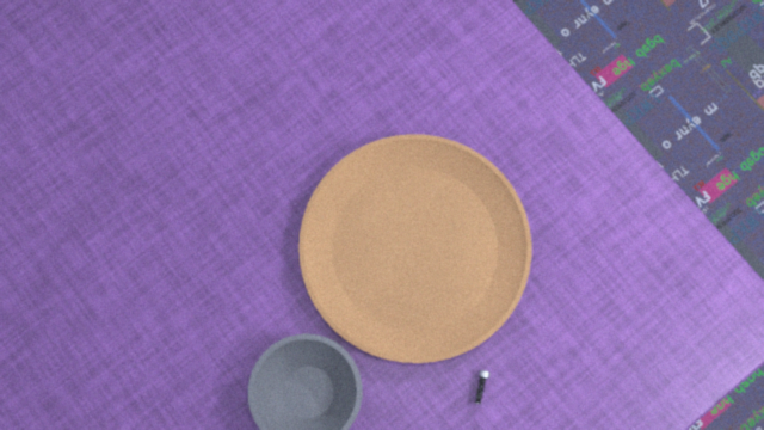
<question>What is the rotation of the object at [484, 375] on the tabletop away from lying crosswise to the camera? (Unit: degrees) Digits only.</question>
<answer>76</answer>
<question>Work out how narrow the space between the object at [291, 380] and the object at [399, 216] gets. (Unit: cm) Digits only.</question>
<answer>1.1</answer>
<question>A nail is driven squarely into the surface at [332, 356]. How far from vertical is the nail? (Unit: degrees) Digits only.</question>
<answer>52</answer>
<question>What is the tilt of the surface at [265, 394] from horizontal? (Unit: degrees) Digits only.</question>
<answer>50</answer>
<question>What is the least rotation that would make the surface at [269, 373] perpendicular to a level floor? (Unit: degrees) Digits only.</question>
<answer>39</answer>
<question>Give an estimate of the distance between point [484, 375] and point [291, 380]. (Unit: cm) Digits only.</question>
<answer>14.0</answer>
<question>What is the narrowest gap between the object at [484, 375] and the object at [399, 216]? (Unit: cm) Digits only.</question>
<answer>1.7</answer>
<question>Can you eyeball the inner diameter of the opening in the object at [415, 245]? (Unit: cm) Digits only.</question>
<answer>16.6</answer>
